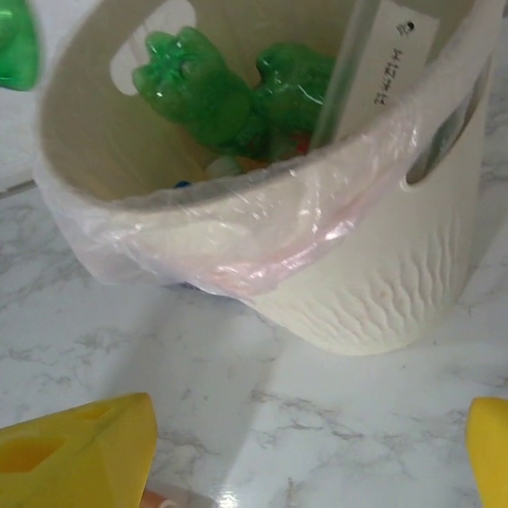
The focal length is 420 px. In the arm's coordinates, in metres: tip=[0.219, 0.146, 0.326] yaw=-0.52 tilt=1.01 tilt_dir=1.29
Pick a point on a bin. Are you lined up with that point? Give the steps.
Bin: at (370, 295)
Where the gripper would land if lowered vertically: (444, 480)
Gap right in the image ≈ -0.017 m
Gap up in the image ≈ 0.100 m
Image right, in the arm's axes = (cos(yaw), sin(yaw)) = (cos(-0.52), sin(-0.52)) = (0.868, -0.497)
Image up, in the arm's axes = (-sin(yaw), cos(yaw)) = (0.497, 0.868)
Move = gap right * image right + gap up * image up = -0.017 * (0.868, -0.497) + 0.100 * (0.497, 0.868) = (0.035, 0.095) m
New position = tip + move = (0.219, 0.146) + (0.035, 0.095) = (0.254, 0.241) m
Distance to move = sqrt(0.035^2 + 0.095^2) = 0.101 m
Lined up (within 0.02 m)? 0.101 >= 0.02, so no
